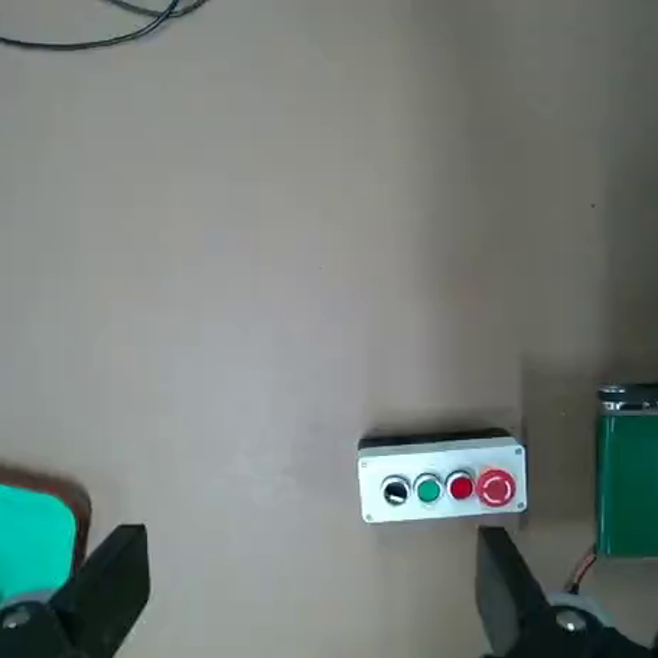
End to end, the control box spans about 17.2 cm.
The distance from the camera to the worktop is 60.7 cm.
